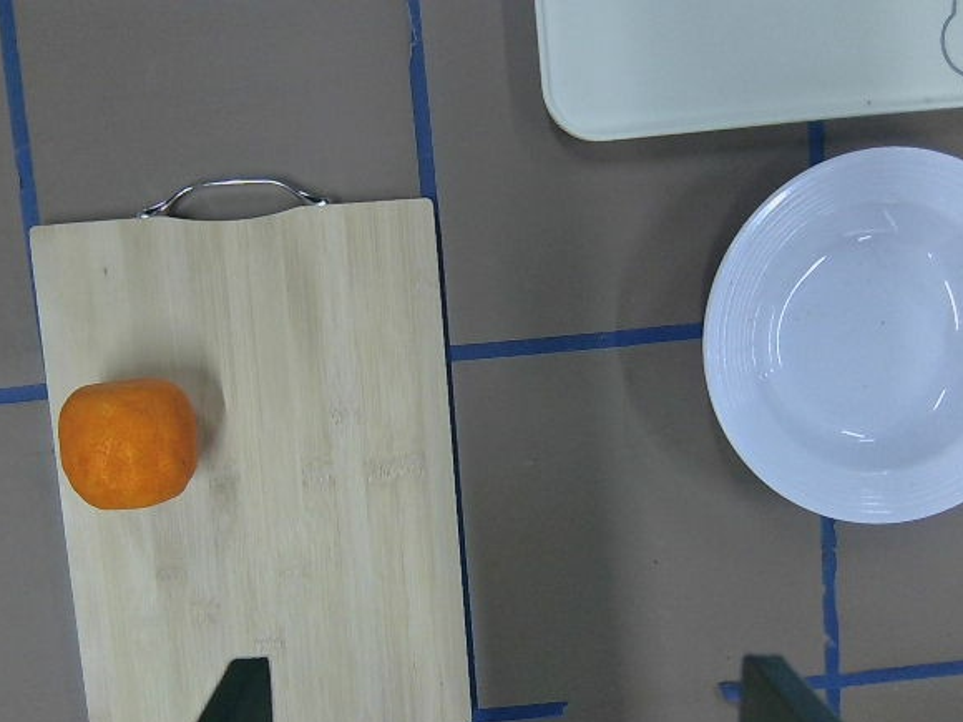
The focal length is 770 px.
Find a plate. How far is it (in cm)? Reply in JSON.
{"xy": [835, 332], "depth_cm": 48.3}
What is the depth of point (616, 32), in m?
0.46
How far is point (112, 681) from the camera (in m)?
0.49
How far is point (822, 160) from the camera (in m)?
0.48
